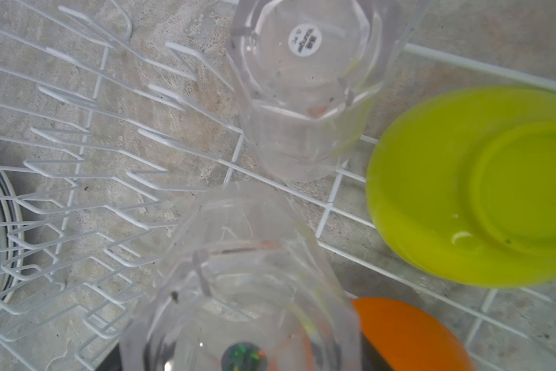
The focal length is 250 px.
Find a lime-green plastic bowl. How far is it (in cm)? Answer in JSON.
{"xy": [496, 166], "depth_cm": 10.8}
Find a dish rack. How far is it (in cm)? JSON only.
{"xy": [84, 132], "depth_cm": 26.8}
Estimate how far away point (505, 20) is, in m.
0.171
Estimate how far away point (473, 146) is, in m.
0.114
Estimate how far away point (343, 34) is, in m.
0.098
